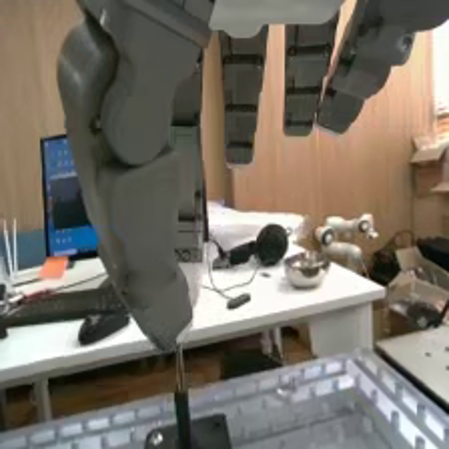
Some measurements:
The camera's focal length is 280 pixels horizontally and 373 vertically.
How wide is the shiny metal bowl near column 307, row 269, so I know how far to open the claw? Use cm. Reply in plain English.
=> About 10.5 centimeters across.
Which has the lower depth value, the monitor near column 69, row 231 or the shiny metal bowl near column 307, row 269? Reply in plain English.
=> Should be the shiny metal bowl.
Give the 3D distance separating the monitor near column 69, row 231 and the shiny metal bowl near column 307, row 269. Use cm. Reply in plain English.
=> Approximately 75.7 centimeters.
